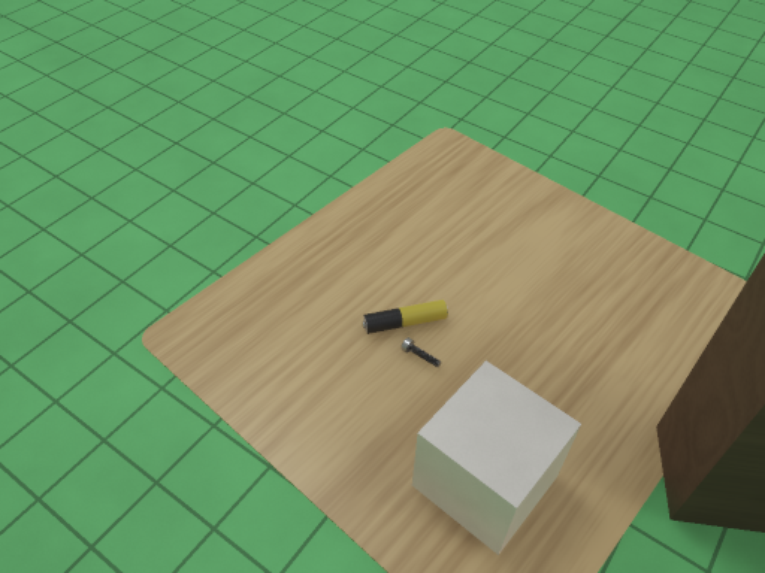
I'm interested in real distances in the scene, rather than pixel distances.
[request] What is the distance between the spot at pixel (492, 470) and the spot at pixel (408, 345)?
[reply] 10.1 centimeters.
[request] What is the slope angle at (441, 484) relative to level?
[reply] 90 deg.
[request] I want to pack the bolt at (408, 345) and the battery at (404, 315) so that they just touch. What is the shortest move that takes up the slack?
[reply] 0.9 centimeters.
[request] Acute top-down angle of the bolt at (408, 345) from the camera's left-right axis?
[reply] 37 deg.
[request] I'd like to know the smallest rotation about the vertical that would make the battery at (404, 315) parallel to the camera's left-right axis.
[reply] 15 deg.
